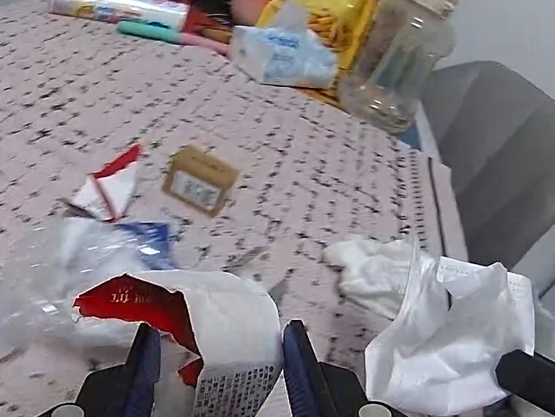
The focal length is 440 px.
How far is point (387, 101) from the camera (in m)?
0.545
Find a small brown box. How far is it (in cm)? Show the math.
Location: (201, 180)
Edges: (168, 164), (229, 194)
Apparent size = √((229 − 168)² + (194 − 164)²) = 68 px
Real size ≈ 4.9 cm
Distance = focal length × real size / apparent size = 440 × 4.9 / 68 = 31.7 cm
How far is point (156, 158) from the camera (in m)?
0.354
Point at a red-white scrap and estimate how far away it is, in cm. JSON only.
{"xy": [109, 190], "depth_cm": 29.6}
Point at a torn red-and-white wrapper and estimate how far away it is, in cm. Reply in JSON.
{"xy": [212, 338], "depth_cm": 10.7}
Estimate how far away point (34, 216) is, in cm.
26.8
